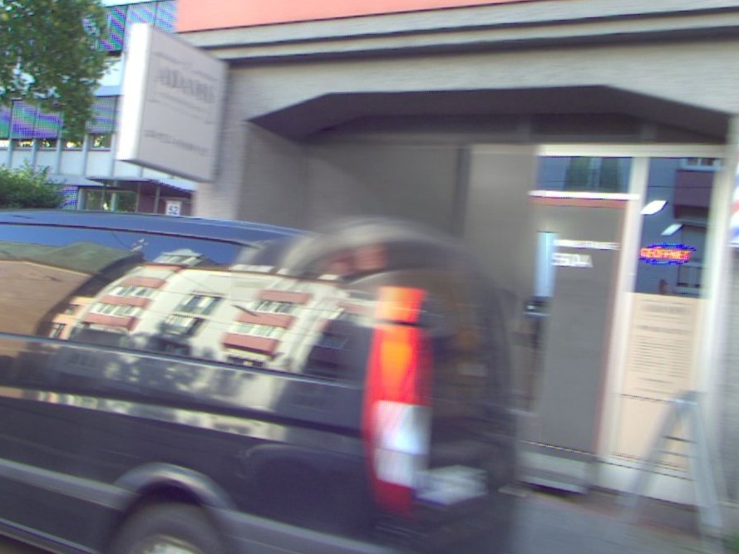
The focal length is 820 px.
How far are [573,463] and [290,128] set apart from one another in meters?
4.51

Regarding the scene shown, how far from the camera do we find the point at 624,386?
7941 mm

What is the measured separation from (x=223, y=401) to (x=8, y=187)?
22891 millimetres

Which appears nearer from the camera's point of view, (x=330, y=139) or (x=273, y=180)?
(x=273, y=180)

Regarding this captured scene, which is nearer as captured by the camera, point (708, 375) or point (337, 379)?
point (337, 379)

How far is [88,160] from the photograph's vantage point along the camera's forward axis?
30.6 metres

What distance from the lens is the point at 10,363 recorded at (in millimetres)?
3699

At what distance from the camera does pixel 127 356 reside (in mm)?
3470

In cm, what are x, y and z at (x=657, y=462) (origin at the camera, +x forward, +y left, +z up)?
(678, -224, -142)

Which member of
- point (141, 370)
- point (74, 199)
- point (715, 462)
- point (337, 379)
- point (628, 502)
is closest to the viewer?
point (337, 379)

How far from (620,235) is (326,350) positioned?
5.60 metres

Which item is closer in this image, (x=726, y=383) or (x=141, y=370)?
(x=141, y=370)

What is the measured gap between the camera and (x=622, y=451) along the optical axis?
7899 mm

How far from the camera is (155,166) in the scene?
25.7ft

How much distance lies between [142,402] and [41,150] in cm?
3137

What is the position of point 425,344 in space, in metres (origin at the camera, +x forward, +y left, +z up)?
(3.02, -0.19, -0.24)

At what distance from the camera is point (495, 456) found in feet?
12.3

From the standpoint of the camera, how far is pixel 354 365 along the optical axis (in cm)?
303

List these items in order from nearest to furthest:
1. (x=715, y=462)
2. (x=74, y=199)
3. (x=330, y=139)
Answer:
(x=715, y=462), (x=330, y=139), (x=74, y=199)

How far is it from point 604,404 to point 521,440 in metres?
4.12

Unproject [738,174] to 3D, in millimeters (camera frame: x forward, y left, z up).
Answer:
(6768, -2806, 759)

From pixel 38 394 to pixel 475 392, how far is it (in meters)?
1.98

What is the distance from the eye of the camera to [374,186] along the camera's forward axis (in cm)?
918
